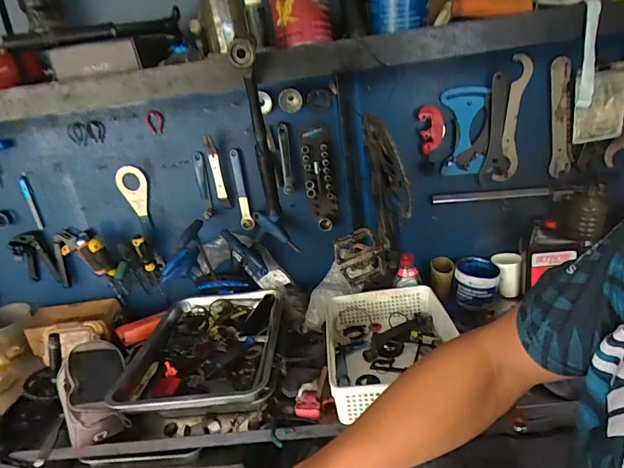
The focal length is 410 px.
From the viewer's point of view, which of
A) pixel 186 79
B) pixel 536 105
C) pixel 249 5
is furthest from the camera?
pixel 536 105

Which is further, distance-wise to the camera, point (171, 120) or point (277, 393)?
point (171, 120)

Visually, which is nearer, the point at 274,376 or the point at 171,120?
the point at 274,376

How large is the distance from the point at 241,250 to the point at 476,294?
0.561 m

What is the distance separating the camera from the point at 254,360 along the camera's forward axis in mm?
821

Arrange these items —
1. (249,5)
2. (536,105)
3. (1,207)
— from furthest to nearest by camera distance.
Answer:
(1,207), (536,105), (249,5)

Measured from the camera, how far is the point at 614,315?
266mm

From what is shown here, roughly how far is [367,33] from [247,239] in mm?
550

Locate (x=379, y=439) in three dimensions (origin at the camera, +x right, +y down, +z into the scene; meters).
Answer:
(0.058, 0.178, 0.355)

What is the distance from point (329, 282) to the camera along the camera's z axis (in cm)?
103.2

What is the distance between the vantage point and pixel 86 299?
1.100 metres

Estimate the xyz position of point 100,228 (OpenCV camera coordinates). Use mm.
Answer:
(-541, -14, 1044)

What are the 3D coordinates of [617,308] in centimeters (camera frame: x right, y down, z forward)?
(19.7, 4.8, 26.4)

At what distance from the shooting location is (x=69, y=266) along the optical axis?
1071 mm

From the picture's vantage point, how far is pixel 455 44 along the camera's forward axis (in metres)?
0.675

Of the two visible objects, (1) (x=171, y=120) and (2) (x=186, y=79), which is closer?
(2) (x=186, y=79)

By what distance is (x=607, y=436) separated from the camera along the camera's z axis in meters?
0.235

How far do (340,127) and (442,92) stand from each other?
0.235 meters

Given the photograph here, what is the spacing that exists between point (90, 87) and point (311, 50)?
15.34 inches

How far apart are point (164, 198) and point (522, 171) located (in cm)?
86.8

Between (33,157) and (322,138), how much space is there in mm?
683

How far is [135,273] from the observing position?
1.049 m

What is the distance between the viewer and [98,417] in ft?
2.324
